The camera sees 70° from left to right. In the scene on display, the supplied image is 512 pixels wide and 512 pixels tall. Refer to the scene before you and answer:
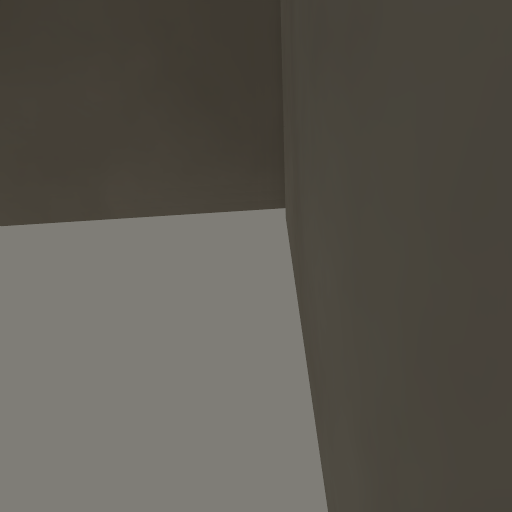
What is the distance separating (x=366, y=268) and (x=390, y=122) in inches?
2.82

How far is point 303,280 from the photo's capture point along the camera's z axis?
1.721 feet

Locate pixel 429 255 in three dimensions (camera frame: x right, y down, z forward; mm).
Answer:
(51, 0, 109)

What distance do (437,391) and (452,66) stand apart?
8.9 centimetres

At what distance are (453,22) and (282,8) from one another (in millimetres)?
635

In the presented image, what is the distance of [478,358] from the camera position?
86mm

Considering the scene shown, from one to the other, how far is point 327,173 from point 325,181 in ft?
0.038

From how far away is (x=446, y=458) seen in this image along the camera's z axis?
0.347 feet

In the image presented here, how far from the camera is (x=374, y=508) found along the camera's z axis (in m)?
0.193

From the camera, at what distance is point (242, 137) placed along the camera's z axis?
84.2cm

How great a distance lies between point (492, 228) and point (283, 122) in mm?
744

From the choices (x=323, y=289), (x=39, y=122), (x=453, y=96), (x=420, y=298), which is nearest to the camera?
(x=453, y=96)

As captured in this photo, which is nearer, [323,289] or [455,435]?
[455,435]

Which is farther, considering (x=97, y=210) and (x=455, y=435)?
(x=97, y=210)

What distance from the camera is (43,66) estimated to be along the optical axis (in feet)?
2.474

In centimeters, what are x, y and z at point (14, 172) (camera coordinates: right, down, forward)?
(-58.3, -20.2, 88.8)

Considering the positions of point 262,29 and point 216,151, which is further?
point 216,151

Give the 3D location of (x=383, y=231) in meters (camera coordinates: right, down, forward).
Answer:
(0.052, -0.010, 0.151)

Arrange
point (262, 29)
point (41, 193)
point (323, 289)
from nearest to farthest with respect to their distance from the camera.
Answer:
point (323, 289) < point (262, 29) < point (41, 193)

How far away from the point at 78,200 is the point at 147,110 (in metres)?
0.305

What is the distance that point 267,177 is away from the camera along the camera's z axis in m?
0.900

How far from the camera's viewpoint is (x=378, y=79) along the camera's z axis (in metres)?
0.146

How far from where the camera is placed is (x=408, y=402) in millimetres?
134
